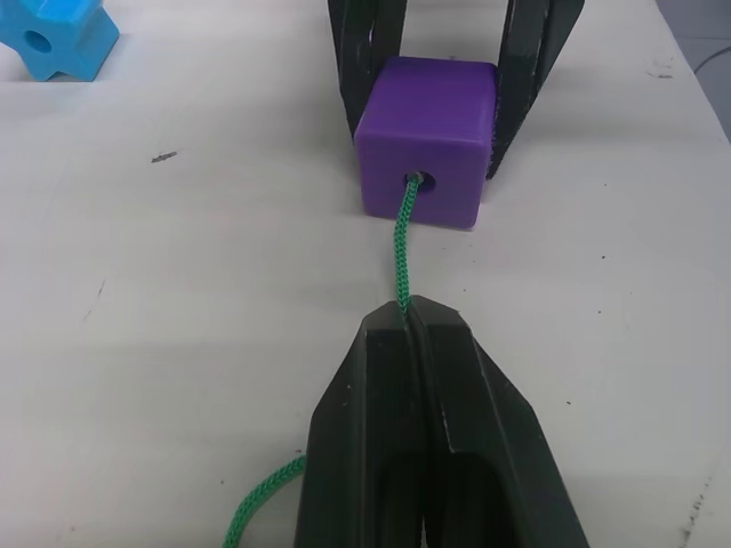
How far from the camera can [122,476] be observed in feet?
0.284

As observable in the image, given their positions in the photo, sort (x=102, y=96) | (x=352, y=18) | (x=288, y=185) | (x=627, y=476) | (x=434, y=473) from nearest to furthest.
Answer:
1. (x=434, y=473)
2. (x=627, y=476)
3. (x=352, y=18)
4. (x=288, y=185)
5. (x=102, y=96)

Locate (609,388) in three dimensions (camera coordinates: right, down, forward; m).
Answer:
(0.049, 0.024, 0.091)

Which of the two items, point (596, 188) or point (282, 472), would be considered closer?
point (282, 472)

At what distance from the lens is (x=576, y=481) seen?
83 millimetres

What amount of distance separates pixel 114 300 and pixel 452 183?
85 millimetres

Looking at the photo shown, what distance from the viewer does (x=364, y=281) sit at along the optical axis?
10.7 cm

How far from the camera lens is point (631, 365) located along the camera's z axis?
93 mm

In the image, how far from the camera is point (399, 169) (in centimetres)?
10.1

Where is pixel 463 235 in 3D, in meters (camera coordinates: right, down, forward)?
(0.024, -0.009, 0.113)

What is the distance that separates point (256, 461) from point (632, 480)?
0.232 ft

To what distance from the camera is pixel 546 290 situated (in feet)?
0.340

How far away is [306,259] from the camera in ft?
0.364

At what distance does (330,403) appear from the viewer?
7.0 centimetres

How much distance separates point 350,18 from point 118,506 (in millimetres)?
114

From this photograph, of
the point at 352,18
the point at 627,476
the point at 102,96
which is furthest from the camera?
the point at 102,96

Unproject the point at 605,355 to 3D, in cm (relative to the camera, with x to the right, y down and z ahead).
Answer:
(5.1, 1.8, 9.5)

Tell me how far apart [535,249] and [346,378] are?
6.1cm

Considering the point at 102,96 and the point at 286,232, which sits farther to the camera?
the point at 102,96

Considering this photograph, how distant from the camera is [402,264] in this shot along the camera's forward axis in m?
0.107

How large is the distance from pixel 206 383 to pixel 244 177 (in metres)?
0.059

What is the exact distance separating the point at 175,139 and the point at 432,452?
121 millimetres
